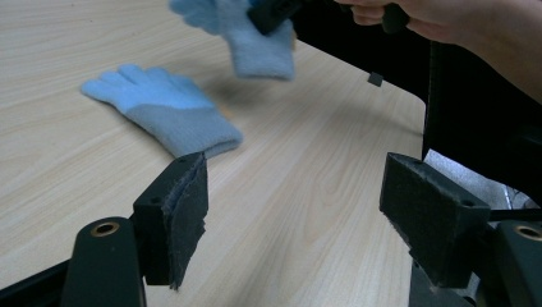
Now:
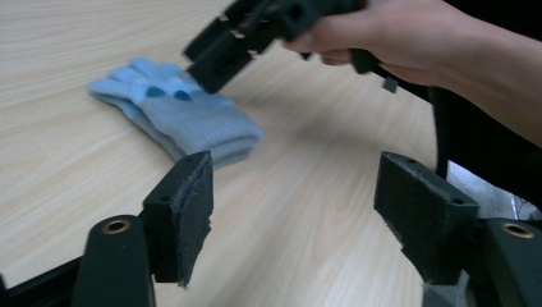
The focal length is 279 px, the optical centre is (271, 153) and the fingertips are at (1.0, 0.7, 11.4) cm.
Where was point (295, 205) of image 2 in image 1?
[286, 190]
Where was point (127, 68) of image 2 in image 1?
[116, 73]
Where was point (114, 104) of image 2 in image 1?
[107, 102]
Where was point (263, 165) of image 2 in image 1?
[254, 154]
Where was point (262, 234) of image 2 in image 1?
[255, 217]
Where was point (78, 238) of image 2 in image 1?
[77, 225]
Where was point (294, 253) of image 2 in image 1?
[287, 234]
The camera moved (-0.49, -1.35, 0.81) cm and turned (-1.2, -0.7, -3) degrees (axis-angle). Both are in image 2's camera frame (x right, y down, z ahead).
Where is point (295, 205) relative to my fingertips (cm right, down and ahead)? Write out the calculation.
Match in image 1: (286, 190)
Lens distortion: small
Without the rotation = (286, 190) rotated by (1.2, 0.7, 3) degrees = (288, 185)
Disparity in y = 185 - 205 = -20 px
Pixels from centre = 185 - 153 = 32 px
Depth = (focal length * move down - pixels from centre * move ahead) / disparity = (279 * (-1.35) - 32 * 0.81) / (-20) = (-376.65 - 25.92) / (-20) = -402.57 / (-20) = 20.1 cm
Right of the camera = (x - centre x) * depth / focal length = (295 - 271) * 20.1 / 279 = 1.7 cm
Down from the camera = (y - centre y) * depth / focal length = (205 - 153) * 20.1 / 279 = 3.7 cm
Offset = (right, down, depth) - fingertips = (1.7, 3.7, 20.1) - (1.0, 0.7, 11.4) = (0.7, 3.0, 8.7) cm
Would the fingertips close on that exact spot? no
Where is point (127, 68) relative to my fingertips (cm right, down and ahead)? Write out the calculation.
Match in image 1: (116, 73)
Lens distortion: small
Without the rotation = (116, 73) rotated by (1.2, 0.7, 3) degrees = (124, 59)
Disparity in y = 59 - 68 = -9 px, too small to triangulate
Depth by eye ≈ 23.2 cm
Right of the camera ≈ -12.1 cm
Down from the camera ≈ -7.2 cm
Offset = (right, down, depth) - fingertips = (-12.1, -7.2, 23.2) - (1.0, 0.7, 11.4) = (-13.1, -7.9, 11.8) cm
Would the fingertips close on that exact spot? no
